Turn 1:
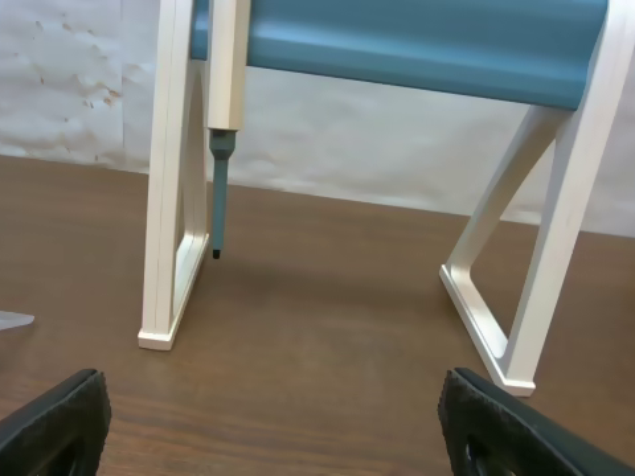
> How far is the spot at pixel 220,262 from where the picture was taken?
0.447 meters
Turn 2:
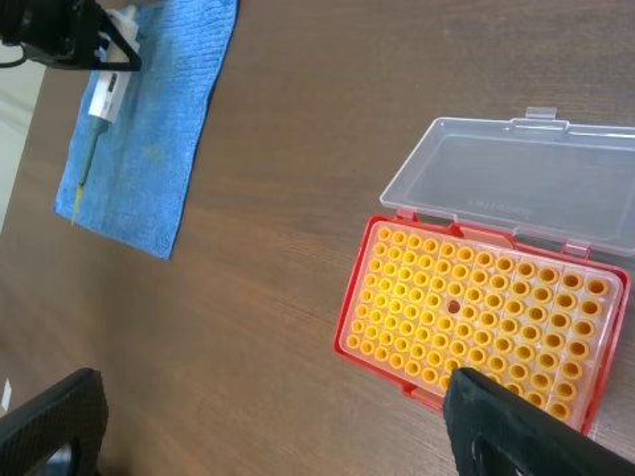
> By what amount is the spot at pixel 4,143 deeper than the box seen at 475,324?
1.065 meters
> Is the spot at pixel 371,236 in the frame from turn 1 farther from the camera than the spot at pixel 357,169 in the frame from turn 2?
yep
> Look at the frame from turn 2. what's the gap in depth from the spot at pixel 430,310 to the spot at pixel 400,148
0.090 meters
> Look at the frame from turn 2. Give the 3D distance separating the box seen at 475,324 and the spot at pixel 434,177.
0.117 meters
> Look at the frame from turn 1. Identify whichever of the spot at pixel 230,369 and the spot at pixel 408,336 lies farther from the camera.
the spot at pixel 408,336
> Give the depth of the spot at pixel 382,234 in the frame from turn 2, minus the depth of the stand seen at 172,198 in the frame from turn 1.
-0.048 meters
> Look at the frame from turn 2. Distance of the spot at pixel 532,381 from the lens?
0.199 meters
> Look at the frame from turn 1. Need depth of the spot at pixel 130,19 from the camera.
0.525 meters
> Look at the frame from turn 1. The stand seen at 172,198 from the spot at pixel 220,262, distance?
0.158 meters
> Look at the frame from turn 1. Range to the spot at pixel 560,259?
0.327 meters
